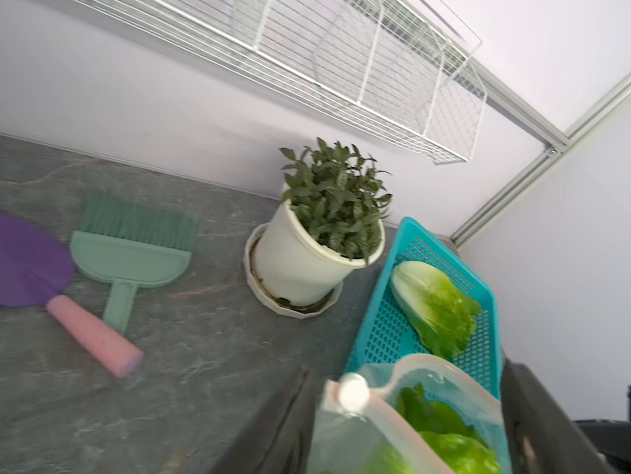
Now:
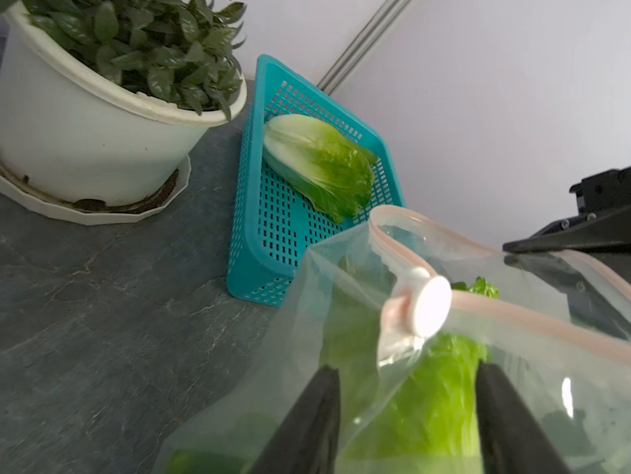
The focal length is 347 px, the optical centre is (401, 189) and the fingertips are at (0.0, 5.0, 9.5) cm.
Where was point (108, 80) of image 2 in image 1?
[312, 238]
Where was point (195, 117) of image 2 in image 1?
[347, 262]
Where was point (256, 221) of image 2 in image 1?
[370, 340]
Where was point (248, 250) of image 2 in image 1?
[356, 359]
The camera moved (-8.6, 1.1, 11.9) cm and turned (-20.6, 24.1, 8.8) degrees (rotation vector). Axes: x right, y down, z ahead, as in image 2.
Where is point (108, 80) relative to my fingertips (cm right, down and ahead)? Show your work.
Match in image 1: (312, 238)
Lens distortion: small, but non-square pixels can throw off triangulation
Estimated depth ≈ 22.9 cm
Right of the camera ≈ -19.4 cm
Down from the camera ≈ -6.7 cm
Offset = (right, down, depth) − fingertips = (-19.4, -6.7, 22.9) − (0.0, 5.0, 9.5) = (-19.4, -11.7, 13.4) cm
Is that point where the fingertips would close? no
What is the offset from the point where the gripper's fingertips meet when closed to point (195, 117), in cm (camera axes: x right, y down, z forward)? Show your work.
Match in image 1: (347, 262)
Lens distortion: small, but non-square pixels can throw off triangulation
Estimated depth ≈ 27.0 cm
Right of the camera ≈ -16.1 cm
Down from the camera ≈ -5.2 cm
Offset = (right, down, depth) − fingertips = (-16.1, -5.2, 27.0) − (0.0, 5.0, 9.5) = (-16.1, -10.2, 17.5) cm
Is that point where the fingertips would close? no
